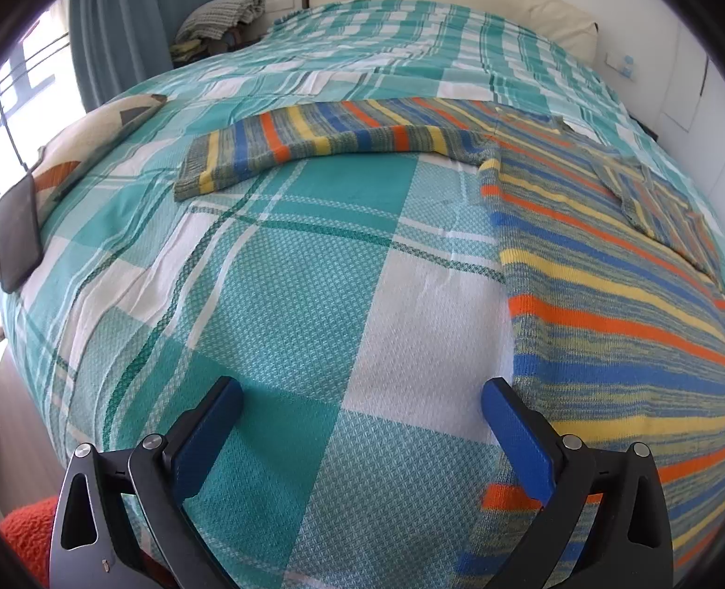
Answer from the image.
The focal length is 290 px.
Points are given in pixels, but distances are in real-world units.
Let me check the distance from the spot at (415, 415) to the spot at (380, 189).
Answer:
Around 125 mm
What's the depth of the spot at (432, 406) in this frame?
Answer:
Around 93 mm
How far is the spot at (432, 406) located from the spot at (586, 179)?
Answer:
Around 252 mm
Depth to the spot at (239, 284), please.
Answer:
Around 122 mm
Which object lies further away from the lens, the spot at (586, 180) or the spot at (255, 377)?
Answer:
The spot at (586, 180)
